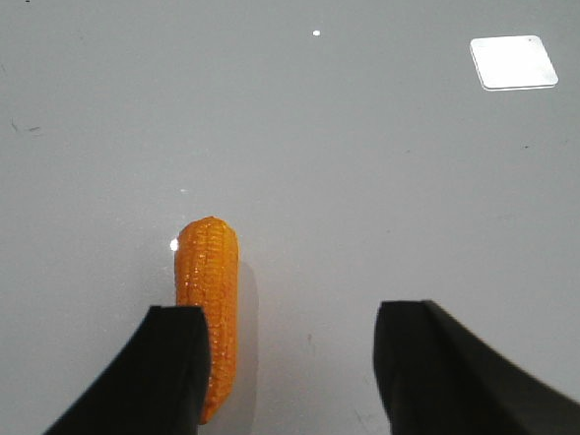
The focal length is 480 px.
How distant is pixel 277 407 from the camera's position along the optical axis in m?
0.317

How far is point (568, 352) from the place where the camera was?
32.8 cm

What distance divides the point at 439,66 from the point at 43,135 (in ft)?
1.265

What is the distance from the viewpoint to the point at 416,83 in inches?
18.43

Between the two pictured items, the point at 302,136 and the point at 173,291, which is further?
the point at 302,136

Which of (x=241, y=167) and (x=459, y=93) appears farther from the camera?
(x=459, y=93)

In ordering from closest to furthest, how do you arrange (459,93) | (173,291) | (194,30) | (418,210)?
(173,291) → (418,210) → (459,93) → (194,30)

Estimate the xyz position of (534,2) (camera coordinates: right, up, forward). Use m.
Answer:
(0.262, 0.231, 0.526)

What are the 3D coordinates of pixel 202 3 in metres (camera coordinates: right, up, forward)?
(-0.100, 0.245, 0.552)

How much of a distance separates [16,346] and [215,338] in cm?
15.5

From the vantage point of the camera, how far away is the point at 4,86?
1.612 feet

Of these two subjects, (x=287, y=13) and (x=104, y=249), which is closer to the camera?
(x=104, y=249)

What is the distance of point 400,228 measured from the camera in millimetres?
383

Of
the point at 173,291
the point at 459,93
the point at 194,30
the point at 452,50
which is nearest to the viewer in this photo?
the point at 173,291

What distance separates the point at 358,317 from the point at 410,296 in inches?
1.62

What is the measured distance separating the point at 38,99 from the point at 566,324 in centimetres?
49.7

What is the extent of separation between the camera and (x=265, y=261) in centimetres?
37.3

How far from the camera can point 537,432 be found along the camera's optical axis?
6.9cm

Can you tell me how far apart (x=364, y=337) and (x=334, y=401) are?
0.156 ft

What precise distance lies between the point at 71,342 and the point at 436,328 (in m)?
0.313

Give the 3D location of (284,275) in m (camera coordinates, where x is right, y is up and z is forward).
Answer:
(-0.004, -0.043, 0.366)

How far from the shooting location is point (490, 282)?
0.356 meters

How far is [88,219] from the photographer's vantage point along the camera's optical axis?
40.0 cm
